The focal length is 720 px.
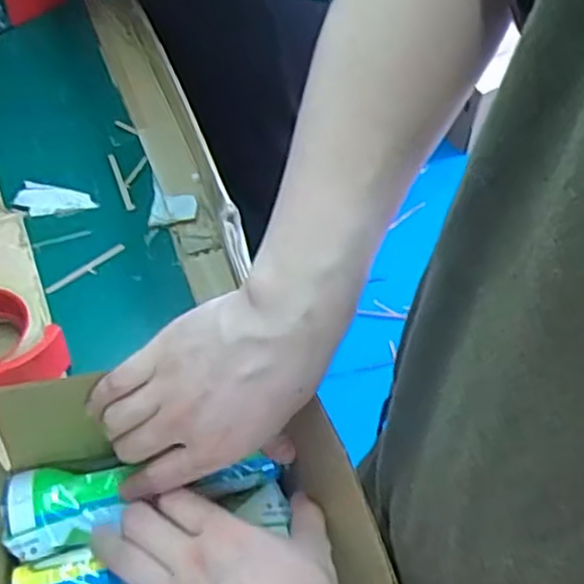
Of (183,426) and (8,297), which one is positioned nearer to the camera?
(183,426)

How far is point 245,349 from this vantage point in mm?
366

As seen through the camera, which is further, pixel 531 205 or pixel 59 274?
pixel 59 274

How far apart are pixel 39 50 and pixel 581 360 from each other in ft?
2.739

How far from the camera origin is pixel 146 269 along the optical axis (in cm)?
68.7

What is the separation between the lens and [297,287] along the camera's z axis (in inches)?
13.77

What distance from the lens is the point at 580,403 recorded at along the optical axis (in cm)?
20.5

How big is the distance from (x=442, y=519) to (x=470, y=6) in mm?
213

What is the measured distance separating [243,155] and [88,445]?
1.759 feet

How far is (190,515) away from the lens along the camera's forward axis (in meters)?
0.402

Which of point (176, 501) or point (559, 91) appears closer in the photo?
point (559, 91)

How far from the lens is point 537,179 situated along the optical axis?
0.796 ft

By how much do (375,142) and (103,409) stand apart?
20.9 centimetres

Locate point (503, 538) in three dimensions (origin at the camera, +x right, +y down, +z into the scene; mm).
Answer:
(68, 79, 241)

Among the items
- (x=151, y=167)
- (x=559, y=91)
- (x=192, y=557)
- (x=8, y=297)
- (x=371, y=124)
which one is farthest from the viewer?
(x=151, y=167)

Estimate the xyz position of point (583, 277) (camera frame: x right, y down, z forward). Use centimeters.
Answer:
(8.1, -0.4, 20.3)

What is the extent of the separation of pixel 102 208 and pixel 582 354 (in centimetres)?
60.7

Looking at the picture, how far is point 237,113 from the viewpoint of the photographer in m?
0.877

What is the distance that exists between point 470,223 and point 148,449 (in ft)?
0.744

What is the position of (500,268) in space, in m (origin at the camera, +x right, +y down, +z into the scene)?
(0.074, -0.009, 0.257)

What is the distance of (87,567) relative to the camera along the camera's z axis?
0.429m

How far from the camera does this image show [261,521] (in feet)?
1.463

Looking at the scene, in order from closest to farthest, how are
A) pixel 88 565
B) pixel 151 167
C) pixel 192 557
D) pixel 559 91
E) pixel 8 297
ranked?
1. pixel 559 91
2. pixel 192 557
3. pixel 88 565
4. pixel 8 297
5. pixel 151 167
